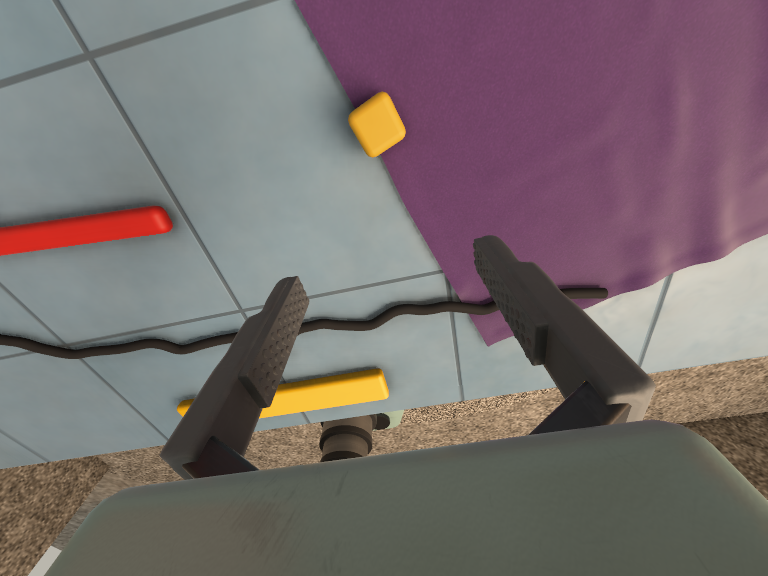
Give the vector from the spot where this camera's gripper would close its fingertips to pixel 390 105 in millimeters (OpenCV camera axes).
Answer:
(3, -119, 65)

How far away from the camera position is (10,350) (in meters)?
0.366

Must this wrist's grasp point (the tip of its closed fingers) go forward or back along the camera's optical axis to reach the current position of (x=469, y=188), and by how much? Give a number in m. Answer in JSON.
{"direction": "forward", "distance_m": 0.128}

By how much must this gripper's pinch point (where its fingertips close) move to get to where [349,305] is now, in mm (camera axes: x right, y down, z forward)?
(-41, 28, 200)

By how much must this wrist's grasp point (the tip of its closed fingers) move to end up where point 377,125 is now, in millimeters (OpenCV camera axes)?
(-6, -108, 70)

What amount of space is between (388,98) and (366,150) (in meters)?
0.036

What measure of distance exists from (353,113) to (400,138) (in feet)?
0.122

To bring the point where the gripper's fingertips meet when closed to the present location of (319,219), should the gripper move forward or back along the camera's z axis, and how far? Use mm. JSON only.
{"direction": "forward", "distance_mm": 146}

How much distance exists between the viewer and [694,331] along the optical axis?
14.16 inches

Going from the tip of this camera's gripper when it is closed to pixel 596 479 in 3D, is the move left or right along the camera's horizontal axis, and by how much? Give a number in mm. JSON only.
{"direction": "right", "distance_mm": 23}

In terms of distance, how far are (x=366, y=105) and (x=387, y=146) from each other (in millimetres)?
30

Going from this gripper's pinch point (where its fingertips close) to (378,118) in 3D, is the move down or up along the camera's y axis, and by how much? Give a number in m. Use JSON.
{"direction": "up", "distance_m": 0.112}

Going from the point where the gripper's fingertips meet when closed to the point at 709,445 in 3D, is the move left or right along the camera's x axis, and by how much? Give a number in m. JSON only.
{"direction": "right", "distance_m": 0.036}

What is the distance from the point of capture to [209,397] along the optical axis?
0.078m

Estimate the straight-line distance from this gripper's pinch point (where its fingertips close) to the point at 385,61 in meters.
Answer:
0.180

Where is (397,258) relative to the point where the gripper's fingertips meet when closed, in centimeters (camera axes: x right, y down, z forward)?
(1.3, -2.4, 16.9)

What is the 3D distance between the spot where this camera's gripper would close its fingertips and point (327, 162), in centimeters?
16.5

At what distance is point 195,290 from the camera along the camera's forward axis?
322 millimetres

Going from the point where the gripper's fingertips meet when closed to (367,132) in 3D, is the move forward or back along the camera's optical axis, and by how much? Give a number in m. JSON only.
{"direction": "forward", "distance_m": 0.073}

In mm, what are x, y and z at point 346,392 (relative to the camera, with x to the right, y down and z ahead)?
(-50, 140, 387)
